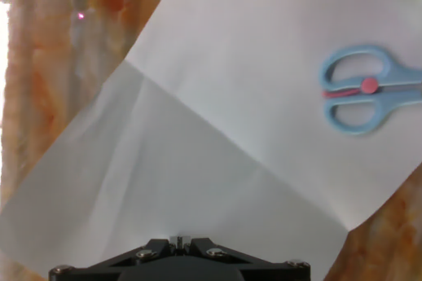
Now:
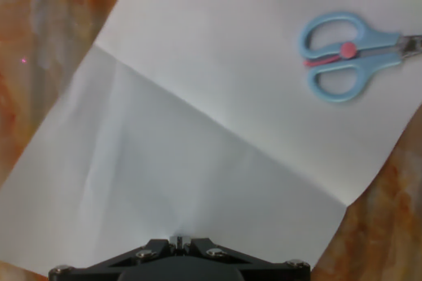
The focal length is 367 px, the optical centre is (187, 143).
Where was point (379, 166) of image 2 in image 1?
[387, 198]
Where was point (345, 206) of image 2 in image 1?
[346, 230]
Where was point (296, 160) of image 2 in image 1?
[304, 183]
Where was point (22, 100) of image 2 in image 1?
[60, 104]
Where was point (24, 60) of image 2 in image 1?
[62, 69]
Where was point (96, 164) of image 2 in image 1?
[120, 165]
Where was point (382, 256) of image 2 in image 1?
[379, 280]
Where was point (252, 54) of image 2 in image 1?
[272, 80]
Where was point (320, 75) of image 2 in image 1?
[337, 107]
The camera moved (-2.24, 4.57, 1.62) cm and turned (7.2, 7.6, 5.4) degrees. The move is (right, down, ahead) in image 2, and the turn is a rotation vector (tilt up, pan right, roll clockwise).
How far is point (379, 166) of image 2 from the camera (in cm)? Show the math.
Match in image 1: (387, 198)
Lens distortion: small
Without the rotation = (387, 198) rotated by (-7.2, -7.6, -5.4) degrees = (338, 225)
Shift in y = 225 - 166 = 59 px
Pixels from centre = 225 - 143 = 82 px
Depth = (focal length · move down - pixels from centre · move ahead) / shift = (367 · 4.57 - 82 · 1.62) / 59 = (1677.19 - 132.84) / 59 = 1544.35 / 59 = 26.2 cm
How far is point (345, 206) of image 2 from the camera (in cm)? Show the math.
Match in image 1: (346, 230)
Lens distortion: small
Without the rotation = (346, 230) rotated by (-7.2, -7.6, -5.4) degrees = (305, 262)
Shift in y = 262 - 206 = 56 px
Pixels from centre = 262 - 143 = 119 px
Depth = (focal length · move down - pixels from centre · move ahead) / shift = (367 · 4.57 - 119 · 1.62) / 56 = (1677.19 - 192.78) / 56 = 1484.41 / 56 = 26.5 cm
